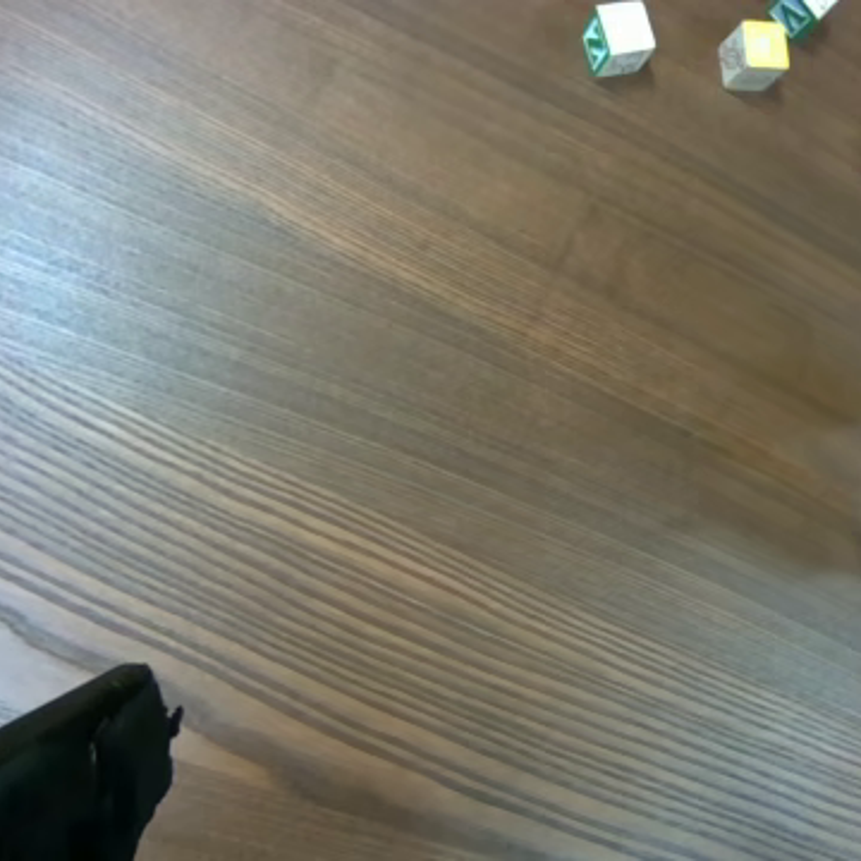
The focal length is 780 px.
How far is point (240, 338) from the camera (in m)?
0.408
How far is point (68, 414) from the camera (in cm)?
38.3
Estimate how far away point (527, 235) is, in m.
0.458
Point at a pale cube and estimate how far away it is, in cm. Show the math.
Position in the image: (618, 37)
Edge pixels: (584, 39), (654, 39)
Apparent size = 654 − 584 = 70 px
True size ≈ 4.1 cm
Depth = focal length × true size / apparent size = 780 × 4.1 / 70 = 45.7 cm
